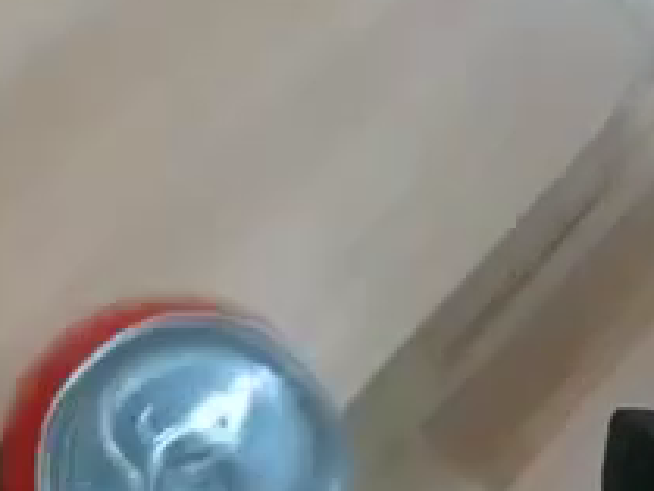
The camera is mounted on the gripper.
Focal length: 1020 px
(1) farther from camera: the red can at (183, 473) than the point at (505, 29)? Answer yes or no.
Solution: No
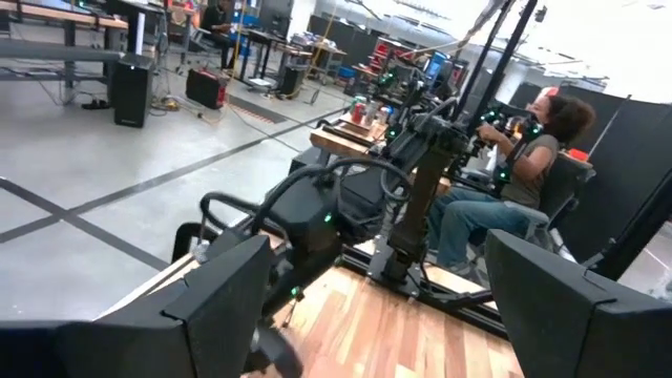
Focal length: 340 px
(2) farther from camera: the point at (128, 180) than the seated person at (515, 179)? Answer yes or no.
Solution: Yes
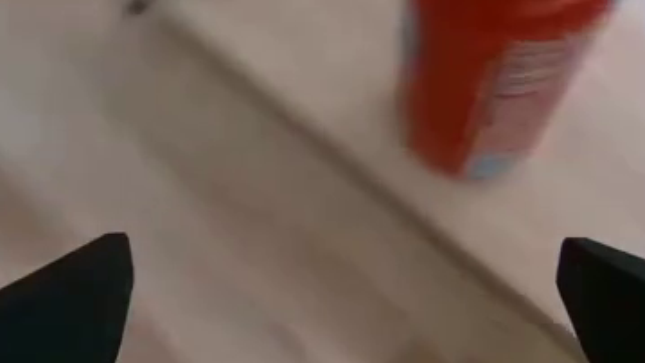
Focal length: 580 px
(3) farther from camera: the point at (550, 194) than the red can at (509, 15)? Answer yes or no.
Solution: Yes
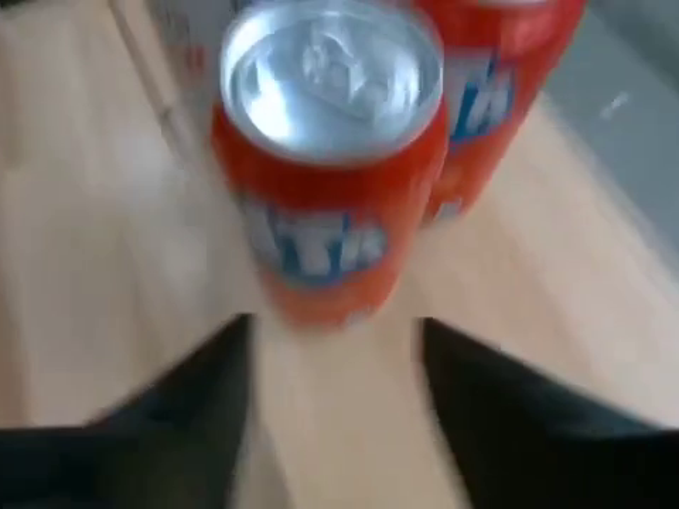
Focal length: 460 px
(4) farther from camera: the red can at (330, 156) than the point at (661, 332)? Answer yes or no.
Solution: No
